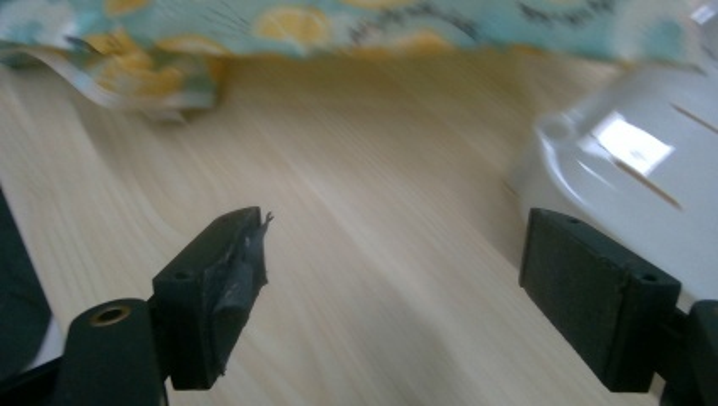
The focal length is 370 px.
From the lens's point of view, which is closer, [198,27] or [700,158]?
[198,27]

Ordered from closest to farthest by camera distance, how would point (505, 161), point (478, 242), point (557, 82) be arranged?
1. point (478, 242)
2. point (505, 161)
3. point (557, 82)

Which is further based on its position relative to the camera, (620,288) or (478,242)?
(478,242)

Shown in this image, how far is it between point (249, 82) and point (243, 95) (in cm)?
1.0

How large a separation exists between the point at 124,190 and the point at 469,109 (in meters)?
0.175

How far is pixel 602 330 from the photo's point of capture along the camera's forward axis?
7.1 cm

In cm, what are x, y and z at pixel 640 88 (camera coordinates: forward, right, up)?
(21.0, 16.2, 6.5)

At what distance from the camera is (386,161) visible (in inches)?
7.07

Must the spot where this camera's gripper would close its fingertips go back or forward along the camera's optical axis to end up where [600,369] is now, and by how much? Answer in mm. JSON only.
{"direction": "back", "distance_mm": 41}

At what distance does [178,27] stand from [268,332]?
0.138 metres

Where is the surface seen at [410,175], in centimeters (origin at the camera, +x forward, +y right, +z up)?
(17.7, 2.5, 1.3)

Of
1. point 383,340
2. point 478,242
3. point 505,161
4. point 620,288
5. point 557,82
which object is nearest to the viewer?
point 620,288

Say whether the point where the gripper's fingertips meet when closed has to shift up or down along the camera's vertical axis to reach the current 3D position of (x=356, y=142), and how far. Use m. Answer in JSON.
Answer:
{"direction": "up", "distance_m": 0.036}

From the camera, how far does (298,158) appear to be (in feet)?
0.585

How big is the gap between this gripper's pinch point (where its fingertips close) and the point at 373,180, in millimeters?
64

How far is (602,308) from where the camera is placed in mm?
71

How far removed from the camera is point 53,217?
158 millimetres

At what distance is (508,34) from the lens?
0.553ft

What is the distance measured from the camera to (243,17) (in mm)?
164

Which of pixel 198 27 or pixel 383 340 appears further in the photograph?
pixel 198 27

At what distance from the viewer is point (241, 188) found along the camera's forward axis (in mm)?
169

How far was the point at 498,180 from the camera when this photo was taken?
0.583ft

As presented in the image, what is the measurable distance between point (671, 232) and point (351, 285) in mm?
149

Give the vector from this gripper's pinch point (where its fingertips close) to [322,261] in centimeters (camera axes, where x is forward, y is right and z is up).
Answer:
(4.2, -2.4, -1.8)

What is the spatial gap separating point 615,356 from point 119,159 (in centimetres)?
19.9

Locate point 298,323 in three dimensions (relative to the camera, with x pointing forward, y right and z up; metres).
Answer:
(0.142, -0.023, -0.047)

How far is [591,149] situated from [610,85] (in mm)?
43
